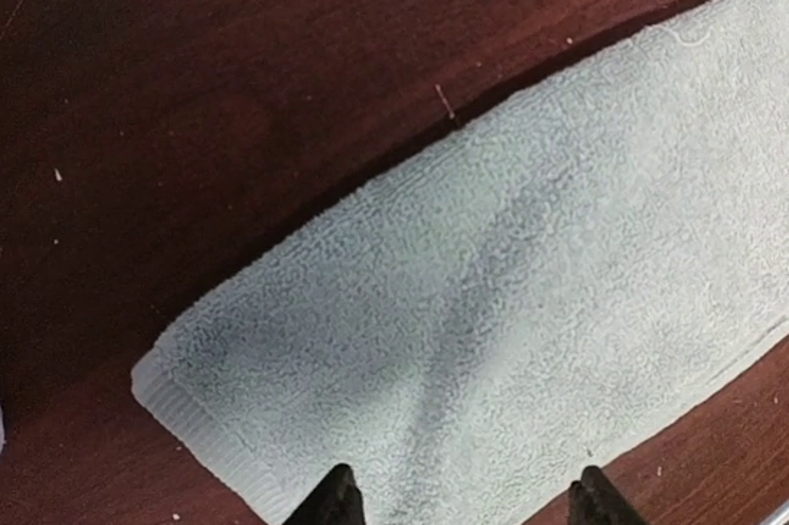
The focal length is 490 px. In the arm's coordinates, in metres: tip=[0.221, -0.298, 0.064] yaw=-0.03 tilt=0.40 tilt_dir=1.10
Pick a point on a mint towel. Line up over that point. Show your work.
Mint towel: pixel (564, 268)
Spot straight below the gripper: (435, 401)
Offset right in the picture ~ 0.040 m
Offset up in the picture ~ 0.040 m
Picture right, in the arm's axes = (cos(yaw), sin(yaw)) = (cos(-0.03), sin(-0.03)) = (1.000, -0.030)
Picture up, in the arm's axes = (-sin(yaw), cos(yaw)) = (0.030, 1.000)
Move = offset right * picture right + offset up * picture up = 0.040 * (1.000, -0.030) + 0.040 * (0.030, 1.000) = (0.041, 0.039) m
Target = tip + move = (0.221, -0.298) + (0.041, 0.039) = (0.262, -0.259) m
Distance to move = sqrt(0.041**2 + 0.039**2) = 0.057 m
Lined up already (within 0.02 m)? 0.057 >= 0.02, so no
